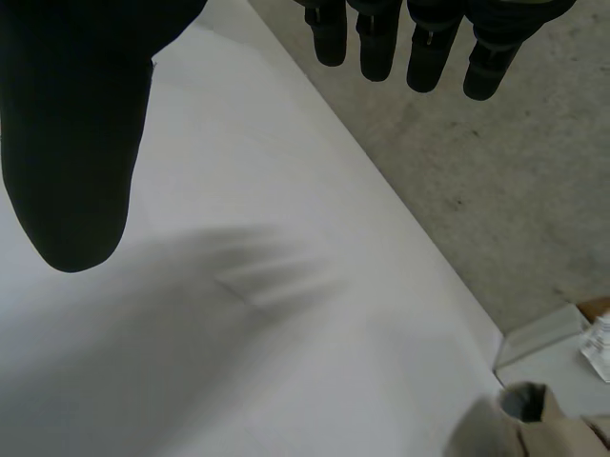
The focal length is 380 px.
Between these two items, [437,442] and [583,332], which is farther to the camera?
[583,332]

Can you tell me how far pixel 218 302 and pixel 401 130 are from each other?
0.564 metres

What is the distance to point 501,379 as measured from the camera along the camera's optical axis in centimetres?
47.1

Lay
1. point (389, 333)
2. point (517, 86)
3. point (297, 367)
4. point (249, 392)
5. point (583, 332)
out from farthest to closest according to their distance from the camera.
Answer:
point (517, 86) > point (583, 332) > point (389, 333) > point (297, 367) > point (249, 392)

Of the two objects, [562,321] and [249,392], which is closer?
[249,392]

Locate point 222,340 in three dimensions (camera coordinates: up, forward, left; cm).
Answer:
(-6.6, 21.5, 4.5)

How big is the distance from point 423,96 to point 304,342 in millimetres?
555

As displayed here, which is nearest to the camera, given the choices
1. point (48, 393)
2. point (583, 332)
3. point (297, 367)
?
point (48, 393)

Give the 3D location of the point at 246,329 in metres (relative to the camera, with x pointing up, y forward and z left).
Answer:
(-0.065, 0.233, 0.034)

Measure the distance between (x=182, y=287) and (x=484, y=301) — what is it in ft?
1.857

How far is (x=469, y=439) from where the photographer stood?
0.332 metres

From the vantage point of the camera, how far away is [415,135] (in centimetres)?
68.0

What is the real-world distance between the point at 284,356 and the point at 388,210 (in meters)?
0.398

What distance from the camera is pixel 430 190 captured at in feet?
2.201

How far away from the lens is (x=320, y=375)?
0.253 metres

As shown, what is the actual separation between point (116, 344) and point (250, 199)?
180 mm

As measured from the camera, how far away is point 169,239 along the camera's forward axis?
235mm

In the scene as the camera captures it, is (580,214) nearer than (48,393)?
No

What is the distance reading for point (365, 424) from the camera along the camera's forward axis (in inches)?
9.94

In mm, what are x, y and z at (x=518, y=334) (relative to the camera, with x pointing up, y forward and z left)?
(-167, 570, -331)

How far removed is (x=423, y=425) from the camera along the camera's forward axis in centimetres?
29.7

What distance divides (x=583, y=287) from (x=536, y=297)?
0.212 feet

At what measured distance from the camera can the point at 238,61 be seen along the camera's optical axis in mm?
543
